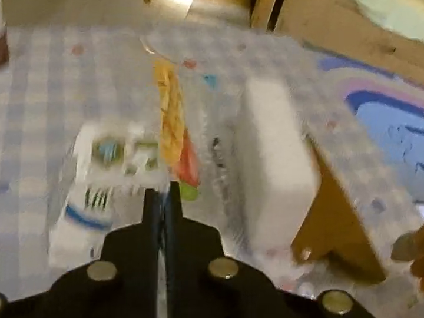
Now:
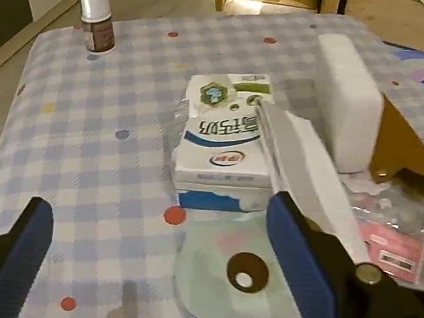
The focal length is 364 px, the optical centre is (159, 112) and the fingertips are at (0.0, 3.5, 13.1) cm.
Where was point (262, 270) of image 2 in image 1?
out of view
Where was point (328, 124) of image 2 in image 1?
[247, 194]
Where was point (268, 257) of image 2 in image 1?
out of view
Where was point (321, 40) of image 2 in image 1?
[251, 87]
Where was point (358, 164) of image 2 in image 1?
[279, 240]
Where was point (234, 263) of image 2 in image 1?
out of view
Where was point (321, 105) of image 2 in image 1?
[240, 160]
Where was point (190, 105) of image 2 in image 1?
[78, 162]
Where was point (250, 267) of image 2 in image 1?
out of view
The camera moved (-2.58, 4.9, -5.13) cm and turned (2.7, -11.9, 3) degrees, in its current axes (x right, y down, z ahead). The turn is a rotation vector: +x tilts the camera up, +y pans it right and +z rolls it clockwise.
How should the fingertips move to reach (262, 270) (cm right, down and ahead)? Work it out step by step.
Same point in image 1: out of view, so can't triangulate
Estimated depth: about 17.5 cm
Right of the camera: about 5.5 cm
Down from the camera: about 8.4 cm
Offset = (right, down, depth) - fingertips = (5.5, 8.4, 17.5) - (0.0, 3.5, 13.1) = (5.5, 4.9, 4.4) cm
Would the fingertips close on that exact spot? no
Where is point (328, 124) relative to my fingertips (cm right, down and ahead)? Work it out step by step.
Same point in image 1: (247, 194)
Lens distortion: noticeable, but triangulation still works here
Corrected for the turn = (247, 194) rotated by (-2.7, 11.9, -3) degrees = (339, 212)
Disparity in y = 212 - 124 = 88 px
Pixels from centre = 212 - 112 = 100 px
Depth = (focal length * move down - pixels from centre * move ahead) / disparity = (364 * 4.9 - 100 * (-5.13)) / 88 = (1783.6 - (-513)) / 88 = 2296.6 / 88 = 26.1 cm
Right of the camera: about 13.2 cm
Down from the camera: about 0.9 cm
Offset = (right, down, depth) - fingertips = (13.2, 0.9, 26.1) - (0.0, 3.5, 13.1) = (13.2, -2.6, 13.0) cm
Would the fingertips close on that exact spot? no
